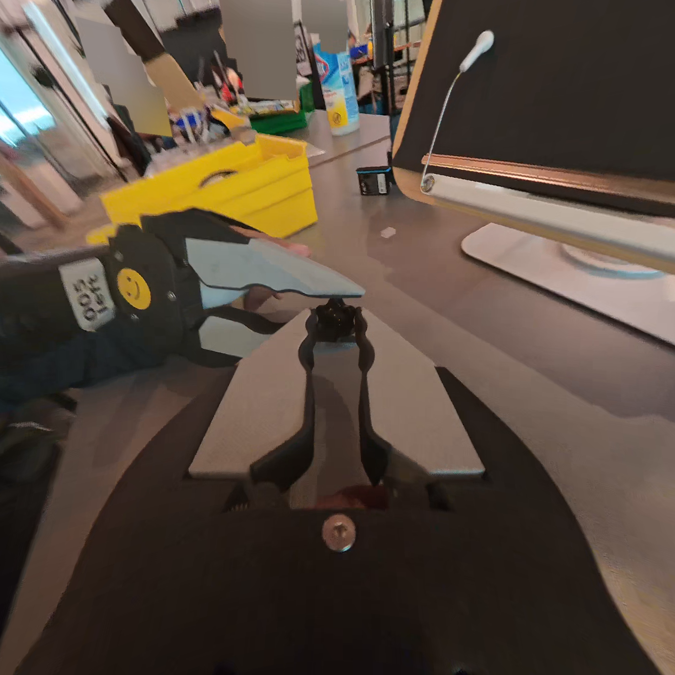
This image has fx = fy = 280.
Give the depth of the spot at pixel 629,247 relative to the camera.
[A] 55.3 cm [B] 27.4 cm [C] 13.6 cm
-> [C]
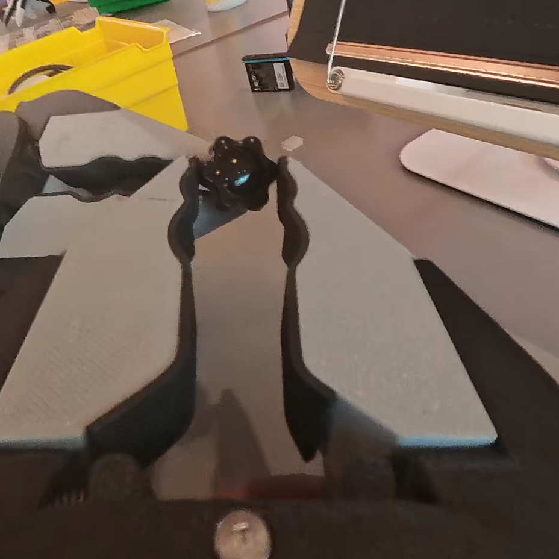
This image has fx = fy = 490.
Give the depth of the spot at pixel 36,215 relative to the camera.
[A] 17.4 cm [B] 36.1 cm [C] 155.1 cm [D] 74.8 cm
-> [A]
